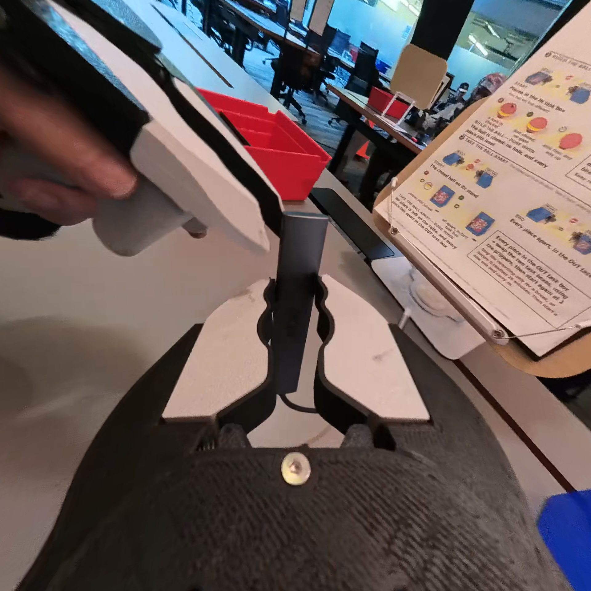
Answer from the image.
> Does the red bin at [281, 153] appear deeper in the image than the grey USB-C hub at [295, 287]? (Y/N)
Y.
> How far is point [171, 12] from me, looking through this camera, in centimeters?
116.0 cm.
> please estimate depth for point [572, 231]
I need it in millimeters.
287 mm.
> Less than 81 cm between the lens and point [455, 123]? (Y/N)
Y.
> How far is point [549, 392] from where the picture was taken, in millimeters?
445 mm.
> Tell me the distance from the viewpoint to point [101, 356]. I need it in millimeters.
224 mm.
